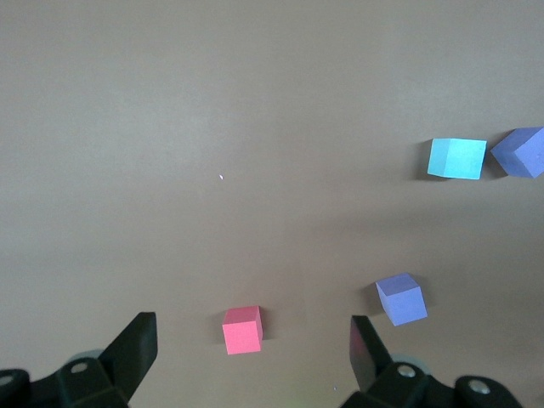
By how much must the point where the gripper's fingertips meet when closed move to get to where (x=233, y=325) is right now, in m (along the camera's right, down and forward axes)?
(-0.062, 0.143, 0.411)

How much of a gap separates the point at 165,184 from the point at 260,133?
0.19 meters

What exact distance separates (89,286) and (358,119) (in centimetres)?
58.6

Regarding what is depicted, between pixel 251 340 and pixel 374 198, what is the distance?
0.34 m

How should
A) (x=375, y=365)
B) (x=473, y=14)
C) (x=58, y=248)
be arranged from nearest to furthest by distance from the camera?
(x=375, y=365) → (x=473, y=14) → (x=58, y=248)

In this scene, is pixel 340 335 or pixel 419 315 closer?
pixel 419 315

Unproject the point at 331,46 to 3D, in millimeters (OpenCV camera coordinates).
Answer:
(94, -268, 545)

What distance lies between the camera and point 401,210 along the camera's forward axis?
595 mm

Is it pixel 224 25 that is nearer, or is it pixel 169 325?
pixel 224 25

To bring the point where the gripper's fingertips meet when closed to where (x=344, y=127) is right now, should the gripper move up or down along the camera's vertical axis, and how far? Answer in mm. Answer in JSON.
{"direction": "up", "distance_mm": 202}

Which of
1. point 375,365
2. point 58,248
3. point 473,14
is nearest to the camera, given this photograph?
point 375,365

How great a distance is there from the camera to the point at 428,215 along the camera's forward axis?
597mm

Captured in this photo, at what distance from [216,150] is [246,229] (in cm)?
15.0

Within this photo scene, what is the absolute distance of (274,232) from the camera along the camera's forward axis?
0.60 metres

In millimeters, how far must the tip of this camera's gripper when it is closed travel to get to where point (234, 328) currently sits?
443

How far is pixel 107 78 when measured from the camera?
558 mm

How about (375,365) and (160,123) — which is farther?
(160,123)

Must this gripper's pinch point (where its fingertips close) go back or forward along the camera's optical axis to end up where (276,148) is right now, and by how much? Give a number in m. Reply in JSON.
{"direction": "forward", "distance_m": 0.413}

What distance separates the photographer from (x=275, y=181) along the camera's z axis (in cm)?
58.7

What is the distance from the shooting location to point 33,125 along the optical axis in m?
0.57

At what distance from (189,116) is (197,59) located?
9.5 centimetres

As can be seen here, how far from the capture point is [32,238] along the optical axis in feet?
2.00

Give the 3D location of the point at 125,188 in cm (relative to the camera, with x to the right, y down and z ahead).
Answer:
(-26.9, -3.5, 59.2)

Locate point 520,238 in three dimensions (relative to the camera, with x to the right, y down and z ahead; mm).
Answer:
(454, 57, 603)

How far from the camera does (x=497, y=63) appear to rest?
54.8 centimetres

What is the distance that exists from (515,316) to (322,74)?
0.59m

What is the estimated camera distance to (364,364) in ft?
0.41
